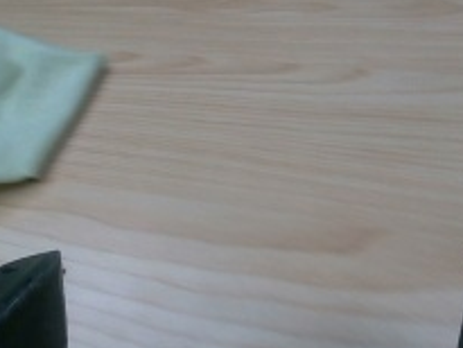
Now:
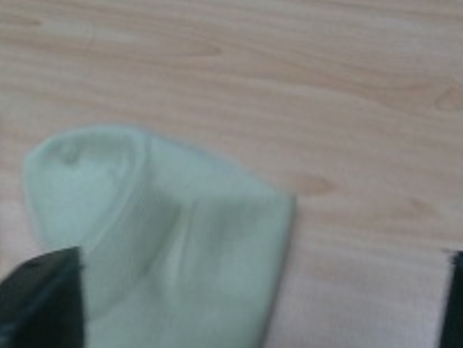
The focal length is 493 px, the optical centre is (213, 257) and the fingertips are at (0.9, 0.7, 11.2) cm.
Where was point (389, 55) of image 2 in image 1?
out of view
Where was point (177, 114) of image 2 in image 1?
[34, 26]
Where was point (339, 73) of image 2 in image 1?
out of view
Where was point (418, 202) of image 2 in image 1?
[196, 57]
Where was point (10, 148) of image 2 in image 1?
out of view
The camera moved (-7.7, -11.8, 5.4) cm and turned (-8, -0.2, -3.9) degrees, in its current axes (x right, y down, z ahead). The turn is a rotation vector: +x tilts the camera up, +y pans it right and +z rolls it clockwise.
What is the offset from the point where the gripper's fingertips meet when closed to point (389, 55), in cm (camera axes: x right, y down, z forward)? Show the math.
Same point in image 1: out of view, so can't triangulate
Estimated depth ~ 22.1 cm
Right of the camera = (x - centre x) * depth / focal length = (389 - 213) * 22.1 / 493 = 7.9 cm
Down from the camera = (y - centre y) * depth / focal length = (55 - 257) * 22.1 / 493 = -9.1 cm
From the fingertips = (right, down, depth) - fingertips = (7.9, -9.1, 22.1) - (0.9, 0.7, 11.2) = (7.0, -9.8, 10.9) cm
Is that point where the fingertips would close? no
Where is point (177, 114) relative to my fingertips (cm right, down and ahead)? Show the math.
Same point in image 1: (34, 26)
Lens distortion: small
Without the rotation = (34, 26) rotated by (8, 0.2, 3.9) degrees = (41, -77)
Parallax in y = -77 - 114 = -191 px
Pixels from centre = -77 - 257 = -334 px
Depth = (focal length * move down - pixels from centre * move ahead) / parallax = (493 * (-11.8) - (-334) * 5.4) / (-191) = (-5817.4 - (-1803.6)) / (-191) = -4013.8 / (-191) = 21.0 cm
Right of the camera = (x - centre x) * depth / focal length = (177 - 213) * 21.0 / 493 = -1.5 cm
Down from the camera = (y - centre y) * depth / focal length = (114 - 257) * 21.0 / 493 = -6.1 cm
From the fingertips = (right, down, depth) - fingertips = (-1.5, -6.1, 21.0) - (0.9, 0.7, 11.2) = (-2.4, -6.8, 9.8) cm
Is that point where the fingertips would close? no
